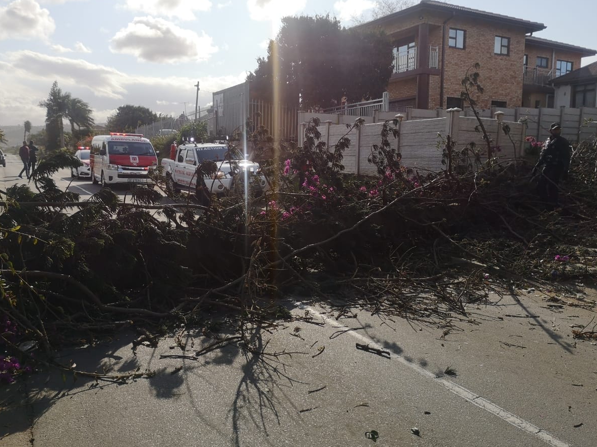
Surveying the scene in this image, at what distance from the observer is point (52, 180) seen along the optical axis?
6.31 metres

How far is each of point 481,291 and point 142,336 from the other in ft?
14.3

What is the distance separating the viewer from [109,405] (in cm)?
396

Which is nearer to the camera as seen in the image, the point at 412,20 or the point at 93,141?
the point at 93,141

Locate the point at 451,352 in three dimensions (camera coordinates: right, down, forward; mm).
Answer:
(1441, 1218, 5027)

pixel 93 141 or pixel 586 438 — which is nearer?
pixel 586 438

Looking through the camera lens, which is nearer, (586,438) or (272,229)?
(586,438)

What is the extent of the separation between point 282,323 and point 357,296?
1.39 meters

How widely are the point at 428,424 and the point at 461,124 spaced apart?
429 inches

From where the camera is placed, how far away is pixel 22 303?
15.8ft

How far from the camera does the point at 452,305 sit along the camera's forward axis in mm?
6453

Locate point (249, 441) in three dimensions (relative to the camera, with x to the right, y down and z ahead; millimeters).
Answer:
(-317, 1420, 3467)

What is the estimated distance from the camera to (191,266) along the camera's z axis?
679 cm

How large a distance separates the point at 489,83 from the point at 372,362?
111 ft

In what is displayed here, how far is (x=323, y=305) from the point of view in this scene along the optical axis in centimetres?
658

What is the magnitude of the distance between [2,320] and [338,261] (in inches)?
182

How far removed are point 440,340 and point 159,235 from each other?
11.1 feet

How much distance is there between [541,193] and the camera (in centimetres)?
1067

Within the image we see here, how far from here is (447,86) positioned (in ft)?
107

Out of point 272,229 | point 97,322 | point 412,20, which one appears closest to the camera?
point 97,322

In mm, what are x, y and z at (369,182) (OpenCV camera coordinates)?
(1297, -746, 9739)

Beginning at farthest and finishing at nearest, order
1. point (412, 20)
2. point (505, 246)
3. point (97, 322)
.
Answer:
point (412, 20) → point (505, 246) → point (97, 322)

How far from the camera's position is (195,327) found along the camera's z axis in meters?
5.72
